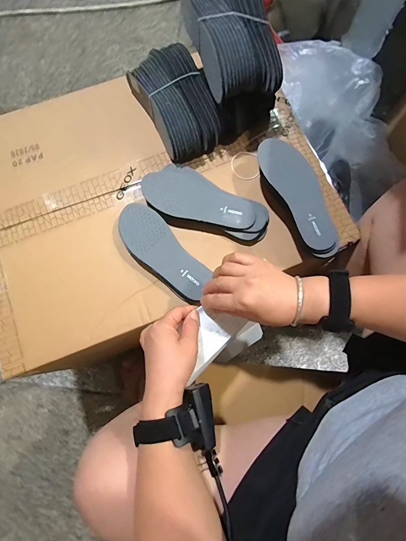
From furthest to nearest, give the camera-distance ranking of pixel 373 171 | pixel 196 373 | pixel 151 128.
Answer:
1. pixel 373 171
2. pixel 151 128
3. pixel 196 373

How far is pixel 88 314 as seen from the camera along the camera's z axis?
471mm

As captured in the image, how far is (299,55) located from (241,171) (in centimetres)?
44.4

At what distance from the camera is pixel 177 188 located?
1.616 feet

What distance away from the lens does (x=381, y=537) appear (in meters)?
0.19

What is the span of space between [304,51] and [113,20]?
82.1 cm

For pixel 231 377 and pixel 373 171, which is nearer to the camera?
pixel 231 377

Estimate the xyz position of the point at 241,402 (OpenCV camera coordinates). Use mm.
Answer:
(62, 212, 477)

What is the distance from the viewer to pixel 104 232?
1.654 feet

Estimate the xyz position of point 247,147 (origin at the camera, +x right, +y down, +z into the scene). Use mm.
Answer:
(81, -224, 540)

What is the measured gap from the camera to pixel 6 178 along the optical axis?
52.7 centimetres

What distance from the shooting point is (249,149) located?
1.766ft

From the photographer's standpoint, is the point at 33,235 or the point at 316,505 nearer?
the point at 316,505

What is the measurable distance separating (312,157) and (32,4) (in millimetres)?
1359

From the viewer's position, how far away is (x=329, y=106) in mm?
754

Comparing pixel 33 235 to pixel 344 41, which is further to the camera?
pixel 344 41

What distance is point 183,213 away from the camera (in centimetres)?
48.1

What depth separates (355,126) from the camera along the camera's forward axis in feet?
2.00

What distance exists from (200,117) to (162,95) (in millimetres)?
72

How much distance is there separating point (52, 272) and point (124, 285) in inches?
4.71

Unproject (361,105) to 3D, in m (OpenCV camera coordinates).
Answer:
(0.319, -0.331, 0.595)

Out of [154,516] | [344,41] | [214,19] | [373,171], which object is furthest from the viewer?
[344,41]

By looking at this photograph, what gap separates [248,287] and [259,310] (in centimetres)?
2.8
